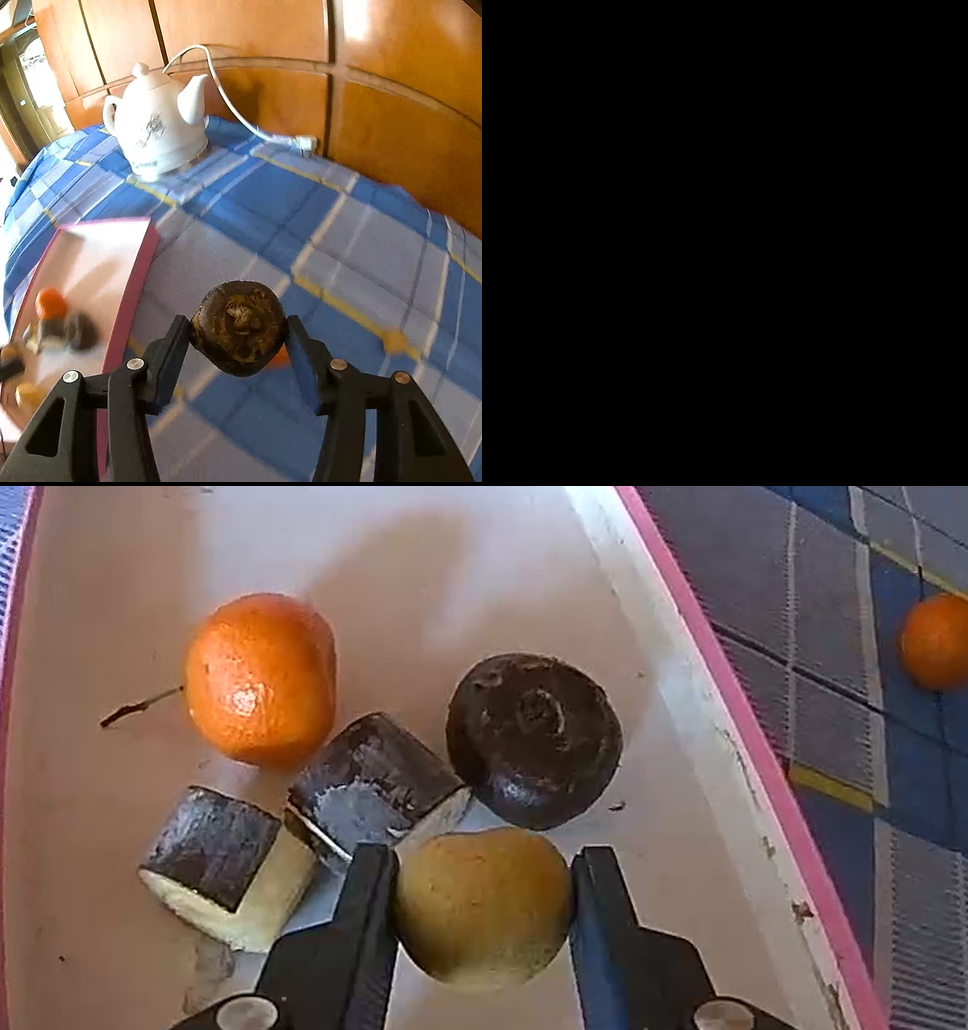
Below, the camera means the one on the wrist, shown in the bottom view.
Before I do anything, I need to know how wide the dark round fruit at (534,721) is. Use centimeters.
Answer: Roughly 4.6 cm.
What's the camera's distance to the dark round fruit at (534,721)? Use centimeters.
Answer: Roughly 19.2 cm.
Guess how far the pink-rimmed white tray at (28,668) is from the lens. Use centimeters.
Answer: Roughly 17.8 cm.
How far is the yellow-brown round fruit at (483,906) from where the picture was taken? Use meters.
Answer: Roughly 0.107 m.
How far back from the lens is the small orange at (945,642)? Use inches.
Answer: Roughly 10.6 in.
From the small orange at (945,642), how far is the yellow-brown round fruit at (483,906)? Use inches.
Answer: Roughly 9.7 in.
